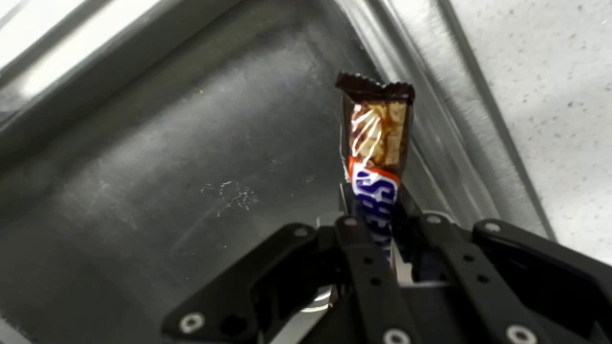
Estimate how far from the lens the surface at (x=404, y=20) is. roughly 0.194 metres
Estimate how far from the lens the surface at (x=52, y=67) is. roughly 0.214 metres
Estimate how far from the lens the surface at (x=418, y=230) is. roughly 0.123 metres
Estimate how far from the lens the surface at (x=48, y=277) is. roughly 0.340 metres
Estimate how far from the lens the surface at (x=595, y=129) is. roughly 0.215 metres
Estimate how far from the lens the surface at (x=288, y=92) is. roughly 0.339 metres
